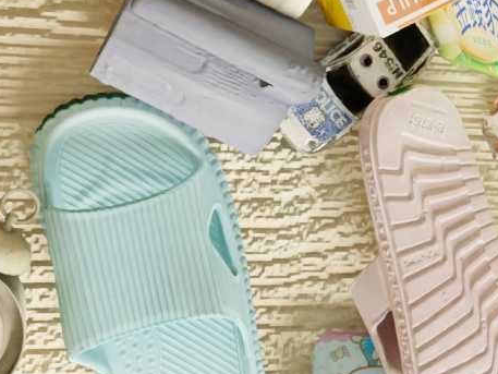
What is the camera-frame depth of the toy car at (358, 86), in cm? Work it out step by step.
Opposite edges: (283, 134), (425, 20)
True size across the line of sight: about 11.3 cm
Apparent size = sqrt((425 - 283)^2 + (134 - 20)^2) = 182 px
Focal length: about 1000 px
Distance = focal length * true size / apparent size = 1000 * 11.3 / 182 = 62.1 cm
